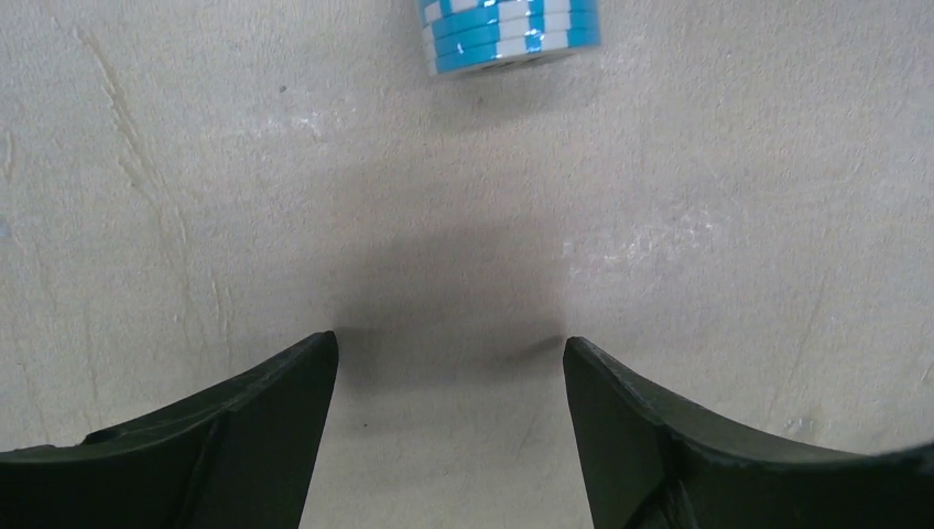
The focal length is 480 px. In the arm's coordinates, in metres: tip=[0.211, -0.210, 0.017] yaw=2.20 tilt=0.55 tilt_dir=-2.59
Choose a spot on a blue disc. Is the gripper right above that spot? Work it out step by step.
Blue disc: at (523, 27)
Going straight down, the gripper lands at: (449, 332)
Error right in the picture ≈ 0.014 m
Error up in the picture ≈ 0.084 m
Picture right, in the arm's axes = (cos(yaw), sin(yaw)) = (cos(2.20), sin(2.20)) = (-0.589, 0.808)
Picture up, in the arm's axes = (-sin(yaw), cos(yaw)) = (-0.808, -0.589)
Move = error right × picture right + error up × picture up = 0.014 × (-0.589, 0.808) + 0.084 × (-0.808, -0.589) = (-0.076, -0.038) m
Target = tip + move = (0.211, -0.210) + (-0.076, -0.038) = (0.135, -0.248) m
Distance to move = √((-0.076)² + (-0.038)²) = 0.085 m
Lined up (within 0.02 m)? 0.085 ≥ 0.02, so no
